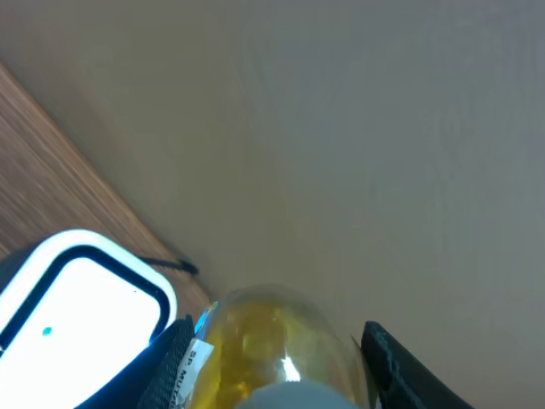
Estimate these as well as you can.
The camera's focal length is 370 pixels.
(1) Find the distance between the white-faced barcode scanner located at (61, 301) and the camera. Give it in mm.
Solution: 170
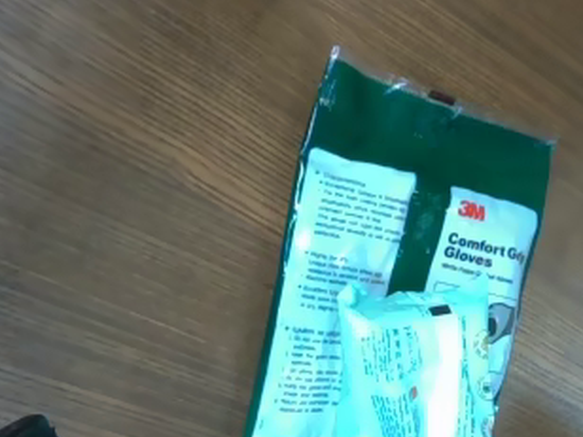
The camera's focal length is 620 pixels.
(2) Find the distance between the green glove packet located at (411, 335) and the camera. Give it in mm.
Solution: 249
